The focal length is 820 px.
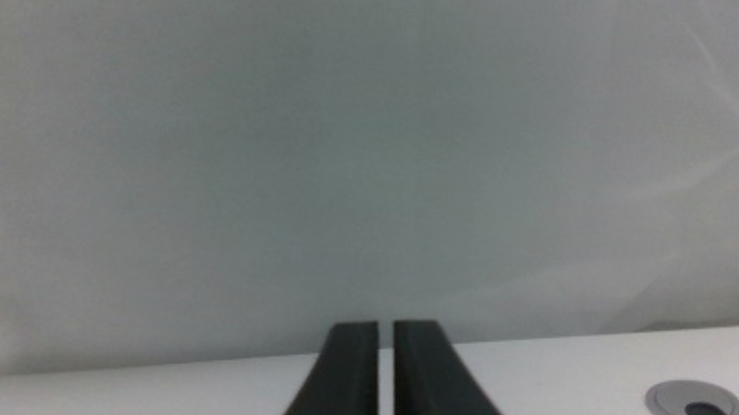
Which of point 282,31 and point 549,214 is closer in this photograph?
point 282,31

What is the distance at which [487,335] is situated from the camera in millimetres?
636

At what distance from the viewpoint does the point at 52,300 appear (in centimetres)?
59.9

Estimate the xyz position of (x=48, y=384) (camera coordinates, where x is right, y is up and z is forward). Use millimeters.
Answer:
(-224, -124, 582)

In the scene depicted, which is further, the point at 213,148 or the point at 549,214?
the point at 549,214

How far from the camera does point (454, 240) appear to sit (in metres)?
0.61

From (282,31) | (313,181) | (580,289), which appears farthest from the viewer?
(580,289)

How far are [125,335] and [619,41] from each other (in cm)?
41.3

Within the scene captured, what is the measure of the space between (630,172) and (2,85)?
44.4cm

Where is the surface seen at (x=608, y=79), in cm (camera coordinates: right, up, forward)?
(16.8, 9.1, 58.5)

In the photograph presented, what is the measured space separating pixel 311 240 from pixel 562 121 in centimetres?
19.8

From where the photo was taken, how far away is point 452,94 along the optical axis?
0.57 metres

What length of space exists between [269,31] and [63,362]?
290 millimetres

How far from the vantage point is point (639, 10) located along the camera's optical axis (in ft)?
1.88

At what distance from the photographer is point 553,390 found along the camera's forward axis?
0.54m

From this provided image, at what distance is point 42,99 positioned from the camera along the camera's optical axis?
0.55 meters

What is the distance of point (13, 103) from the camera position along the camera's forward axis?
1.802ft

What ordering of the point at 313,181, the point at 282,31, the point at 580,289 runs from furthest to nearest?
the point at 580,289 > the point at 313,181 > the point at 282,31

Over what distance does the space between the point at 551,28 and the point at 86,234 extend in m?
0.36

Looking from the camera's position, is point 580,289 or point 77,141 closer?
point 77,141

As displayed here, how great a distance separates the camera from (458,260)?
614 mm

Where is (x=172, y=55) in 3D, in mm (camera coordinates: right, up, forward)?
(-132, 102, 548)

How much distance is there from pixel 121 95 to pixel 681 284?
1.436 ft
